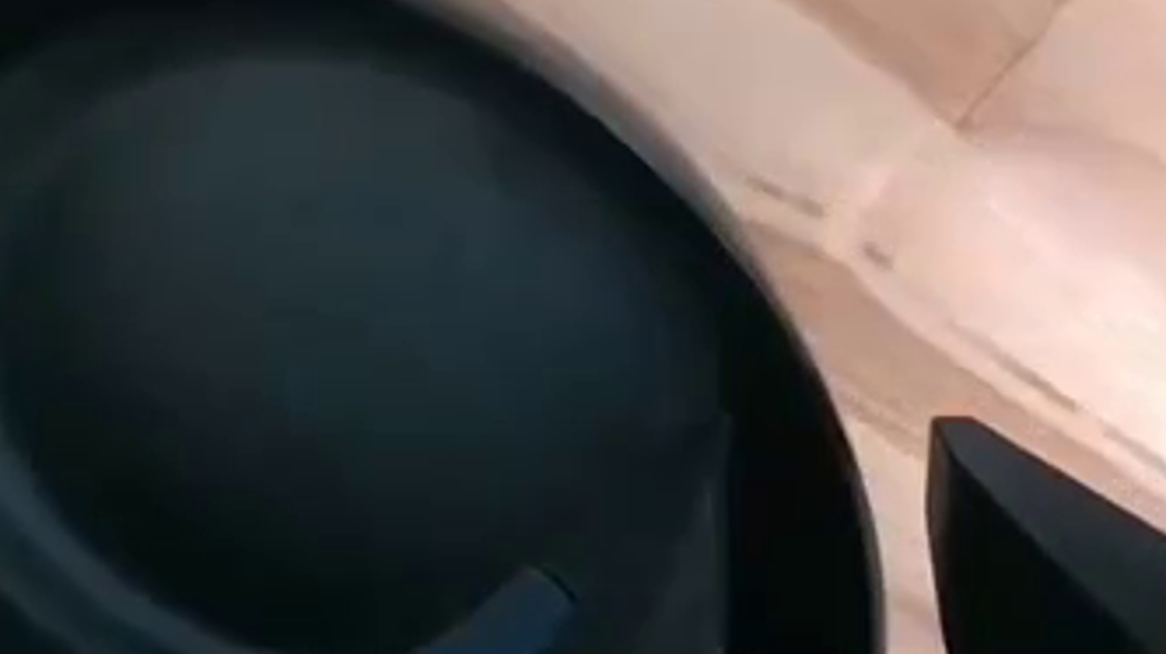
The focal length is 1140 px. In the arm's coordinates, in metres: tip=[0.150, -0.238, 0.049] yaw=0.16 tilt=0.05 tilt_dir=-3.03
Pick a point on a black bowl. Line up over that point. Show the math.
Black bowl: pixel (117, 222)
Going straight down, the gripper lands at: (821, 249)
Offset right in the image ≈ -0.104 m
Offset up in the image ≈ 0.005 m
Image right, in the arm's axes = (cos(yaw), sin(yaw)) = (cos(0.16), sin(0.16)) = (0.987, 0.159)
Image up, in the arm's axes = (-sin(yaw), cos(yaw)) = (-0.159, 0.987)
Move = offset right · image right + offset up · image up = -0.104 · (0.987, 0.159) + 0.005 · (-0.159, 0.987) = (-0.103, -0.012) m
Target = tip + move = (0.150, -0.238) + (-0.103, -0.012) = (0.047, -0.250) m
Length of the move = √((-0.103)² + (-0.012)²) = 0.104 m
Lined up already (within 0.02 m)? 0.104 ≥ 0.02, so no
